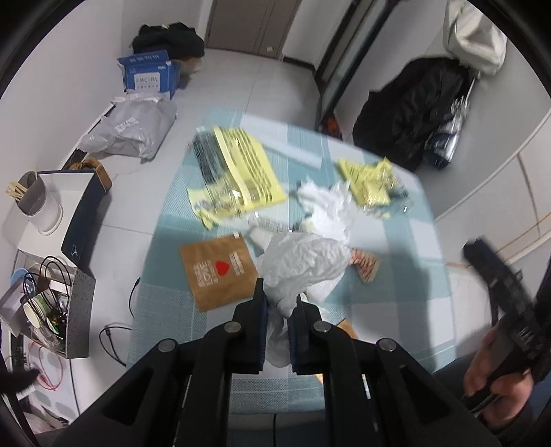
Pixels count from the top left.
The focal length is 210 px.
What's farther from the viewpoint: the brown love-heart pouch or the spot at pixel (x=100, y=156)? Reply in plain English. Of the brown love-heart pouch and the spot at pixel (x=100, y=156), the one with the larger depth is the spot at pixel (x=100, y=156).
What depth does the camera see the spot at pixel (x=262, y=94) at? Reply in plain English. The camera depth at the spot at pixel (x=262, y=94) is 1121 mm.
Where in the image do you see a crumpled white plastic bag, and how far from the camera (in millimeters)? (x=303, y=266), 103 mm
